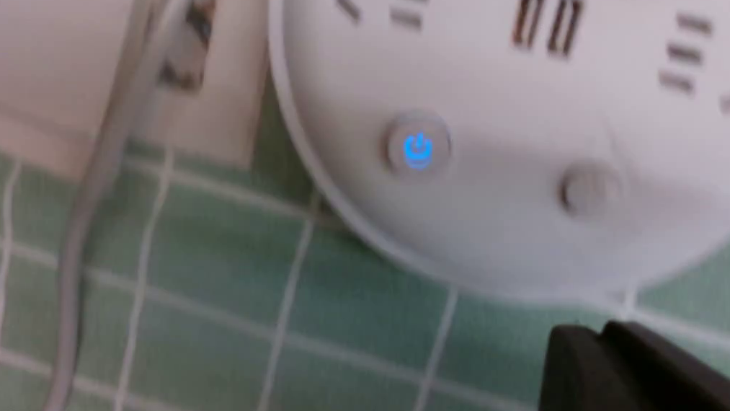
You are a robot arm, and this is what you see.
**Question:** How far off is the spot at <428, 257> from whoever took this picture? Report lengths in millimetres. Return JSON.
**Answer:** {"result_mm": 170}

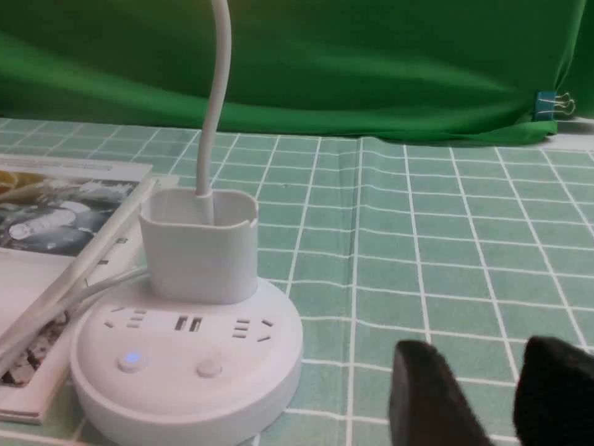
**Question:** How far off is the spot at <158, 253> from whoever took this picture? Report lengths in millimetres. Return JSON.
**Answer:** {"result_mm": 331}

